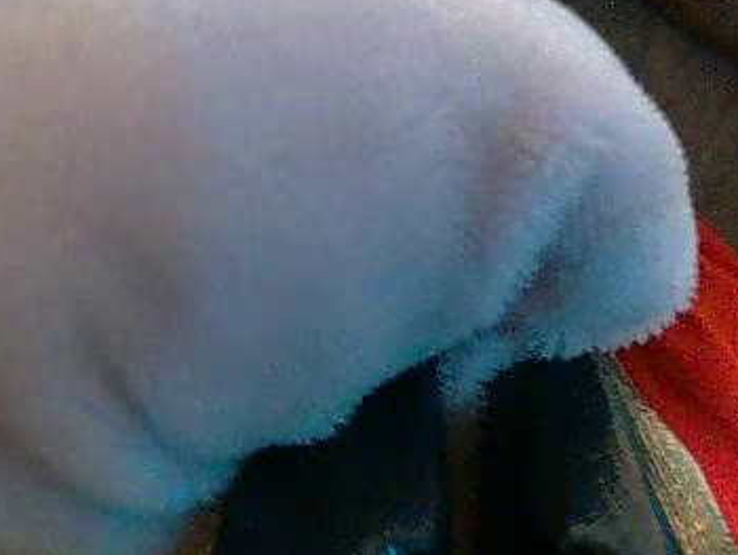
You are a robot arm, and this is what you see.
### what's the real distance the spot at (410, 115) to the spot at (631, 190)
18 millimeters

### distance from the spot at (481, 155) to the spot at (557, 243)?
9 millimeters

### How far is the spot at (405, 34) from me, looking through this camera?
61 millimeters

### please estimate depth for the spot at (410, 115)
60 millimeters

### Distance from the spot at (60, 77) to the spot at (254, 129)?
14 millimeters

### What is the depth value of the spot at (254, 129)?
58 millimeters

